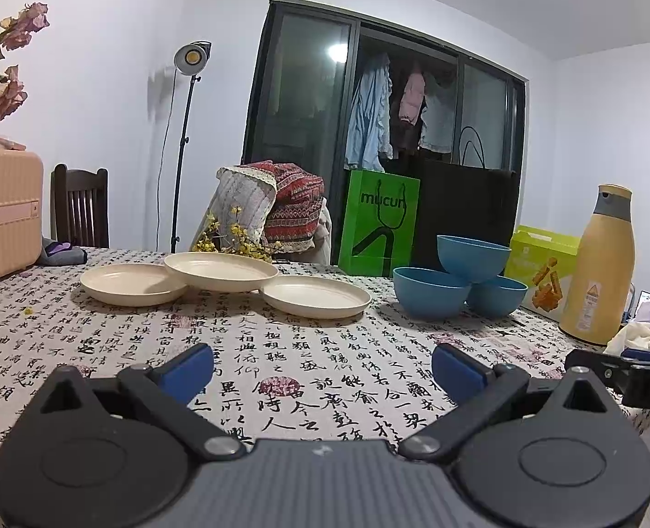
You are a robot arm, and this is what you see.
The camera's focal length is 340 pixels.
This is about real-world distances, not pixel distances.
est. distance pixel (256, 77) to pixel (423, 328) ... 7 ft.
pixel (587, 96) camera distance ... 7 ft.
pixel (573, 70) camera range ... 8 ft.
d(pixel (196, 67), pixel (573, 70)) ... 11 ft.
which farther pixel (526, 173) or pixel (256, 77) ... Pixel (526, 173).
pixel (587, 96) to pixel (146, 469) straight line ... 12 ft.
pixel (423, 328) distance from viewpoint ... 2 ft.
